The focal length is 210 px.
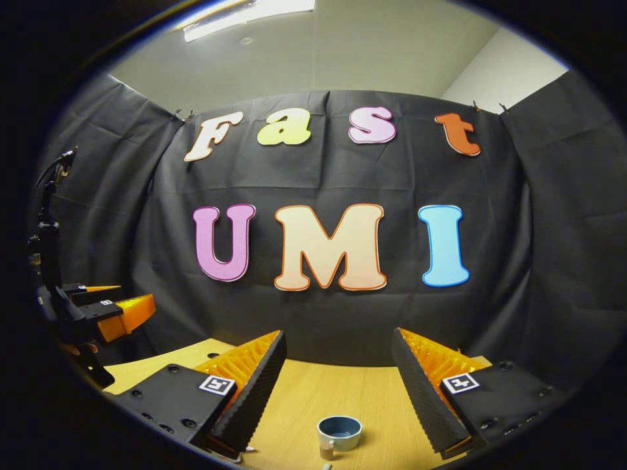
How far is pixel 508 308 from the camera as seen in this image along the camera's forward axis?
1.568ft

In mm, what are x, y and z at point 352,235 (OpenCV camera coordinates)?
(122, 3, 653)

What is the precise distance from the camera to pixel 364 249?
0.638 meters

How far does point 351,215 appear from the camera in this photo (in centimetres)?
66.7

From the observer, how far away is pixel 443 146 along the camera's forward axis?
654 mm

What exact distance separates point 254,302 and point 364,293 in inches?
14.73

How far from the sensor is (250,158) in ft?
2.454

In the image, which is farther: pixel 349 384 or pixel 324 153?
pixel 324 153

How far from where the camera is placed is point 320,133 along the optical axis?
75.0 cm

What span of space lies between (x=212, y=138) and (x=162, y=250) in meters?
0.553

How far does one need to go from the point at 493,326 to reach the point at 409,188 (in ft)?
2.235

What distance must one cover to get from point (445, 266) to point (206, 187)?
90.7 cm

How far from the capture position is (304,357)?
0.629m

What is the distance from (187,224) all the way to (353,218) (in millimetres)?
608

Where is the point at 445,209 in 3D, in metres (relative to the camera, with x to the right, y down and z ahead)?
(0.445, -0.101, 0.606)

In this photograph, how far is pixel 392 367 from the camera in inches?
21.08

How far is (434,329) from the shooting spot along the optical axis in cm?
54.4

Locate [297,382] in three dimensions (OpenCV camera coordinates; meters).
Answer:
(-0.069, 0.503, 0.485)

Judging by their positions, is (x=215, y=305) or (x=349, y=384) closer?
(x=349, y=384)

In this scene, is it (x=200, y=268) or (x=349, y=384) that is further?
(x=200, y=268)

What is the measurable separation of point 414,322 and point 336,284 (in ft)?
0.982
